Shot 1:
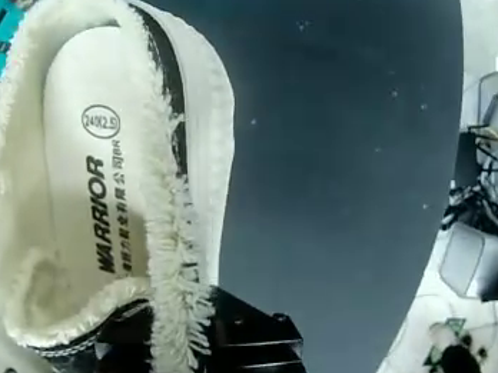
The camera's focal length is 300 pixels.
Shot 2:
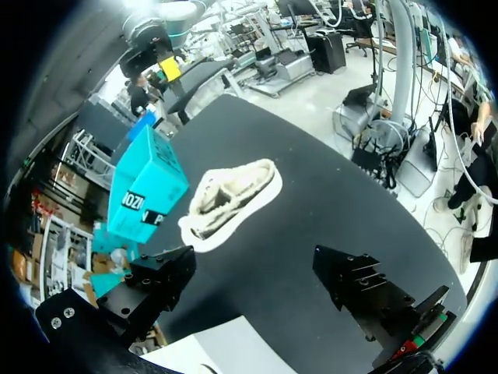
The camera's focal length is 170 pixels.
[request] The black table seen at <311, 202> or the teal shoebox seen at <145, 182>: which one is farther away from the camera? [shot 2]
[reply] the teal shoebox
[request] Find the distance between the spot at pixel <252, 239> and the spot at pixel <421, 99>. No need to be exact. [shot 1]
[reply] 281 mm
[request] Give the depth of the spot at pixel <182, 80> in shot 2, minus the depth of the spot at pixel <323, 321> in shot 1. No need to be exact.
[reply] 1189 mm
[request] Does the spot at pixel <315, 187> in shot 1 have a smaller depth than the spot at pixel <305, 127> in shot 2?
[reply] yes
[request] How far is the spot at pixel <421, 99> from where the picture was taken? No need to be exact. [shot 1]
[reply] 330 mm
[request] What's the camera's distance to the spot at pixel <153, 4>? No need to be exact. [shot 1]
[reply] 340 mm
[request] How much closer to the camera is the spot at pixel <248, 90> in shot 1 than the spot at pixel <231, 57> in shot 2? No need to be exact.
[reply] 2269 mm
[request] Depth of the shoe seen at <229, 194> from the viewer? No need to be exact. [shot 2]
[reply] 302 mm
